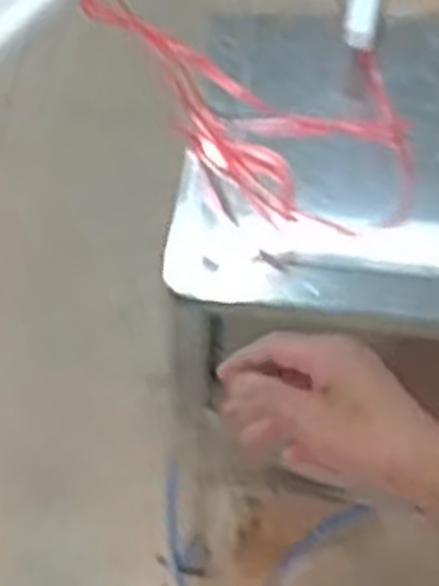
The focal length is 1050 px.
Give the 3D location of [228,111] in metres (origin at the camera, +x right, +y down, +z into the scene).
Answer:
(0.007, -0.147, 0.845)

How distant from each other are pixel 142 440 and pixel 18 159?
497 mm

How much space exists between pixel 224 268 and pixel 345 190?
12.1 cm

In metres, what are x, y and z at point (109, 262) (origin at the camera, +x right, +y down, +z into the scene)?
(-0.170, -0.046, 1.616)

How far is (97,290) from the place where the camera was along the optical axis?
161.1 centimetres

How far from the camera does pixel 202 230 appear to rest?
78.8 centimetres

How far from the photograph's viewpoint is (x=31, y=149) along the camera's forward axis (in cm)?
168.6

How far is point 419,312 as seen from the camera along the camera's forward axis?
78.4 centimetres

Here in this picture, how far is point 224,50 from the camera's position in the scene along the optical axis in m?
0.897

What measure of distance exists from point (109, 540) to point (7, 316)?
0.368m

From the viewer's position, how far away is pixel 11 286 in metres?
1.640

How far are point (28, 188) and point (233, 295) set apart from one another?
3.158 ft

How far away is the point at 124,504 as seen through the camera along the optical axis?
1542 millimetres

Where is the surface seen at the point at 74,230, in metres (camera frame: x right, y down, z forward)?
(-0.226, -0.098, 1.629)

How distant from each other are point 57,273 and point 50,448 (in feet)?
0.868

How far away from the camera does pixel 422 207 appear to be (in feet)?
2.716

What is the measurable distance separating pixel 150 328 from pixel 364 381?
3.347ft

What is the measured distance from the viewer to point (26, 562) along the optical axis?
59.70 inches
